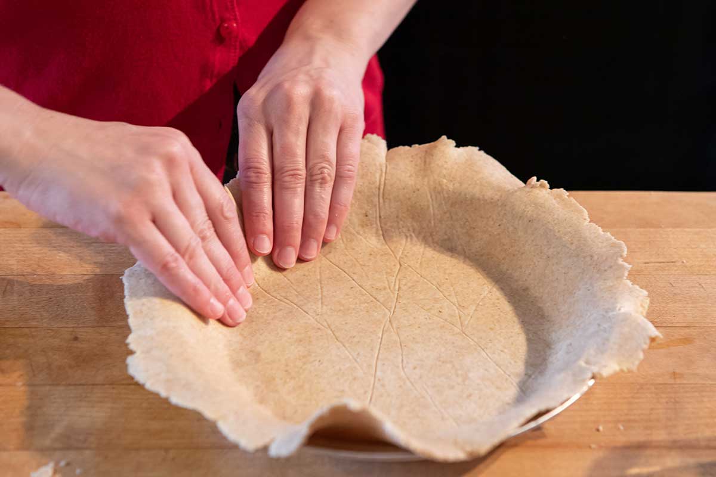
Where along the depth axis is the speckled whole wheat dough near (407, 315), counting from the camera (cm)? A rough figure will do. Digits only.
Answer:
63
How far is it from the speckled whole wheat dough near (407, 315) over to the surface at (340, 327) (cm)? A rough figure will do. Digits only.
Answer:
4
For this photo, is the surface at (340, 327) or the surface at (189, 87) closer to the camera?
Answer:
surface at (340, 327)
